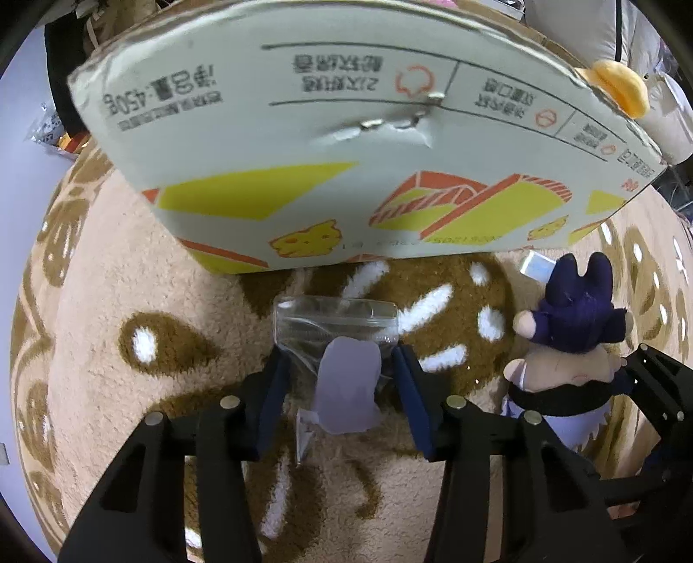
Pixel (396, 262) or pixel (347, 108), farther from camera?

pixel (396, 262)

What is the distance between the camera and pixel (454, 263) in centimetres? Number only.

19.8

So how far away from us is pixel (259, 176) in this picture in centimetres? Number only.

8.8

What is the depth value of pixel (422, 464) in centimetres? Number only.

15.4

Kindly provide the distance between pixel (468, 442) and pixel (347, 108). Give it in centimetres. Number only.

10.1

